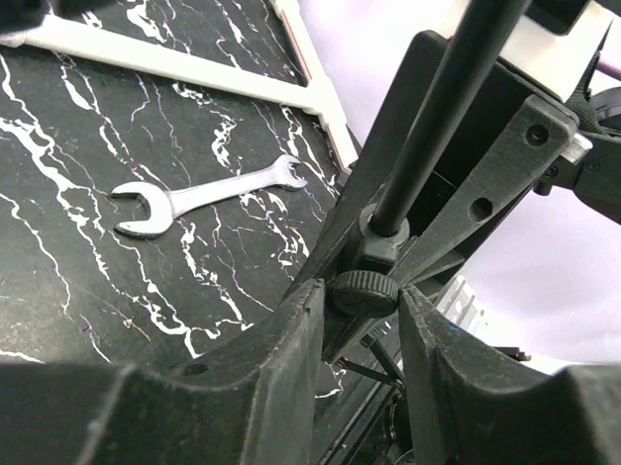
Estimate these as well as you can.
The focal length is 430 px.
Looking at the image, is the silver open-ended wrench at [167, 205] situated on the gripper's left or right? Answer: Left
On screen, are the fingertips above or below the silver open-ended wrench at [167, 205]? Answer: Below
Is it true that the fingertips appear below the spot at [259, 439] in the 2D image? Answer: No
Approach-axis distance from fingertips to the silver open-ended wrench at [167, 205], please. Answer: 16.5 cm
